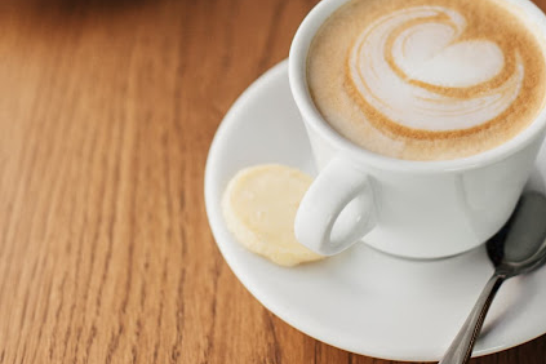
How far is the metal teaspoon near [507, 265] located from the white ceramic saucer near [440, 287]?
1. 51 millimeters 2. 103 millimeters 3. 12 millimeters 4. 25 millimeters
4
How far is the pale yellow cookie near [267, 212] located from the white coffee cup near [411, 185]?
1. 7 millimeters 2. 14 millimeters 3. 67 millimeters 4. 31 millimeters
3
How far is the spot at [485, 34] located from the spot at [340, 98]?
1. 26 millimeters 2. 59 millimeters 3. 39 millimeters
2
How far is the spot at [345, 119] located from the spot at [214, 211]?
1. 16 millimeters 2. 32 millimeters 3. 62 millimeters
3
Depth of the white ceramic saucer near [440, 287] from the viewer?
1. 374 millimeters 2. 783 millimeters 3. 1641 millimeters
1
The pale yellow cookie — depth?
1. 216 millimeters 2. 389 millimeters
2
